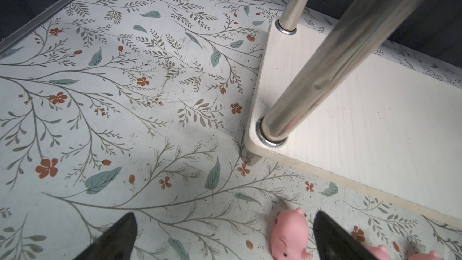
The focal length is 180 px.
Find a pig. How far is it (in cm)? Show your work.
Location: (291, 232)
Endpoints: (271, 241), (308, 236)
Size in the image = sqrt((308 - 271)^2 + (241 - 236)^2) = 37 px
True size: about 3.5 cm
Depth = focal length * true size / size in the image = 180 * 3.5 / 37 = 17.0 cm
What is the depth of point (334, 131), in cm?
18.0
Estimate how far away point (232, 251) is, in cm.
17.0
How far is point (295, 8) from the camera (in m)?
0.219
